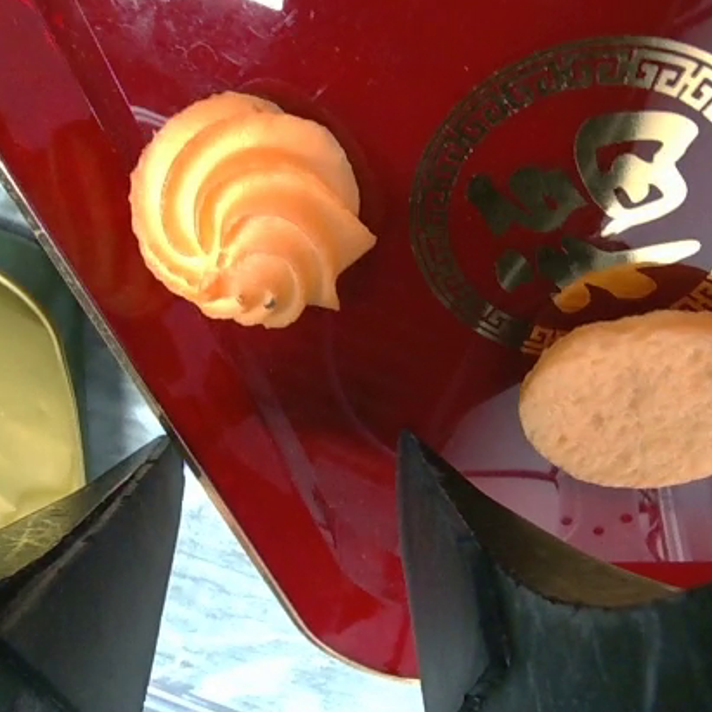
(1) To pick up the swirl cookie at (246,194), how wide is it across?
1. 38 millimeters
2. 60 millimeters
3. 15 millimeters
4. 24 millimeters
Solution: 1
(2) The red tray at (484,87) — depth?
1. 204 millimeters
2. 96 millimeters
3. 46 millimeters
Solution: 2
